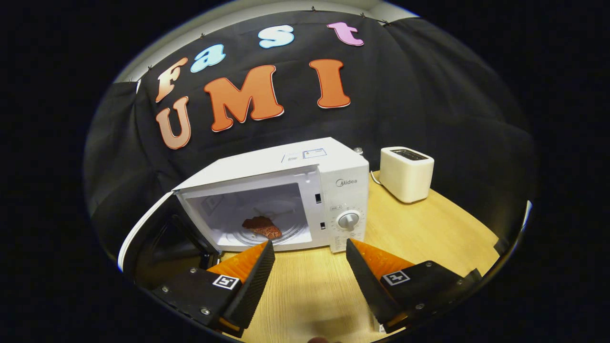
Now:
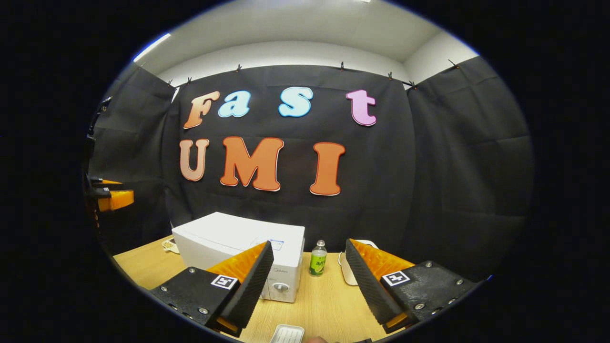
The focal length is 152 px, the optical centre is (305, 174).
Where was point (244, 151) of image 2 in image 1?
[231, 87]
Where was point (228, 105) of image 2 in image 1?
[201, 61]
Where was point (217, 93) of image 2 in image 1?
[184, 59]
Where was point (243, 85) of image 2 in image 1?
[212, 43]
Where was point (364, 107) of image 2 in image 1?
[349, 33]
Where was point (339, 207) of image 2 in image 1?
[354, 118]
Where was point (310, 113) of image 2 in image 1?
[296, 40]
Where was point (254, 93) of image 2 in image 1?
[227, 42]
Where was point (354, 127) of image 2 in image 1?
[345, 47]
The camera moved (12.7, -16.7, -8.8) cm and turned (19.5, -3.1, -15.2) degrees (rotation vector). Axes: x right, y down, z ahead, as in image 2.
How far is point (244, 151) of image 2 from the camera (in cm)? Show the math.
Same point in image 1: (231, 87)
Lens distortion: too large to triangulate
Depth by eye ≈ 76.0 cm
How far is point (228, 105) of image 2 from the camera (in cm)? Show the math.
Same point in image 1: (201, 61)
Lens distortion: too large to triangulate
Depth by eye ≈ 76.5 cm
